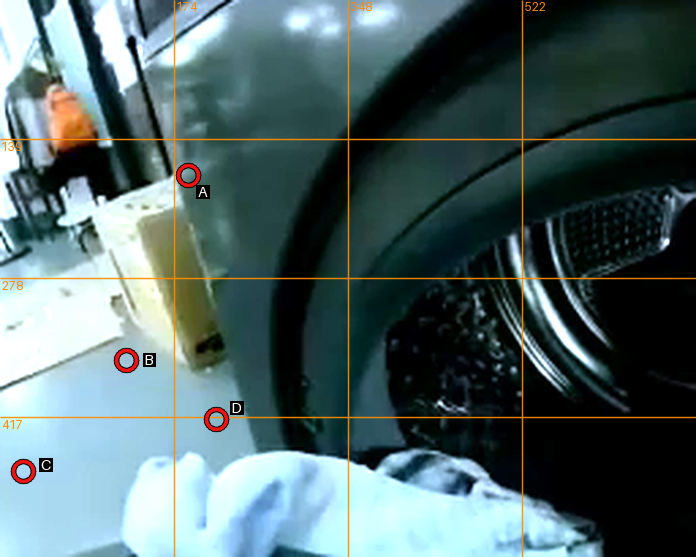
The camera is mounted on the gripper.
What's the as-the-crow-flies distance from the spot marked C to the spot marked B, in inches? Straight line: 19.6 inches.
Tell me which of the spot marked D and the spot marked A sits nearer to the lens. The closer one is the spot marked A.
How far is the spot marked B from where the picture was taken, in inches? That's 45.9 inches.
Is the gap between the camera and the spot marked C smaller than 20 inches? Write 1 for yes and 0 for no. 0
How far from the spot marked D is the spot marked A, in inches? About 32.2 inches, straight-line.
